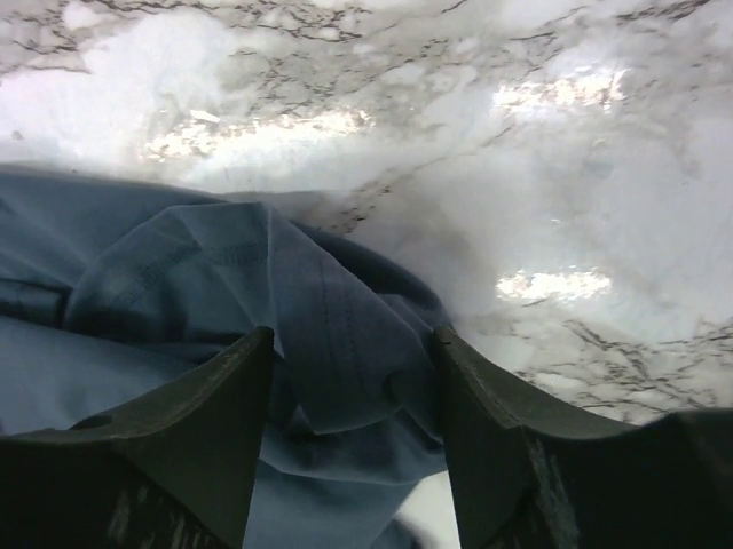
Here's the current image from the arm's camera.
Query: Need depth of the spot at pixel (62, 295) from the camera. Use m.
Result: It's 0.202 m away.
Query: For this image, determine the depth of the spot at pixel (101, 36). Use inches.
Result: Close to 6.6 in.
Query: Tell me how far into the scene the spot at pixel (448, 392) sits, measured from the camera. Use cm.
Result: The camera is 11.9 cm from the spot at pixel (448, 392).
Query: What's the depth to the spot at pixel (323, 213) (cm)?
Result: Somewhere near 17.8 cm.
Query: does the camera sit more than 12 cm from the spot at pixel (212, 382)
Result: no
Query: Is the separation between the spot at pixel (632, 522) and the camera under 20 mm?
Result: no
